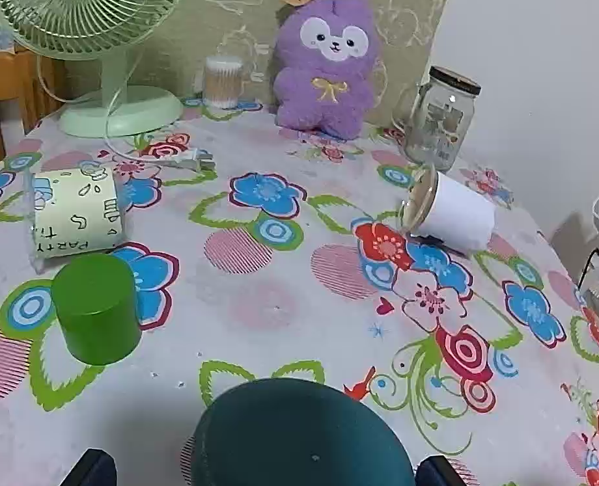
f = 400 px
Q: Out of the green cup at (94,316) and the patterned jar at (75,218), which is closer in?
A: green cup
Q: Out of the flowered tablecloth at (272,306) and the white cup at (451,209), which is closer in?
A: flowered tablecloth
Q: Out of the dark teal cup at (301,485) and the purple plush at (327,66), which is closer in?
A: dark teal cup
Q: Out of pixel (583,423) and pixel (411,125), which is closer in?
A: pixel (583,423)
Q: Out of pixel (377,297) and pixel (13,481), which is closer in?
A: pixel (13,481)
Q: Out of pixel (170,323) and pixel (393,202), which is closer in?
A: pixel (170,323)
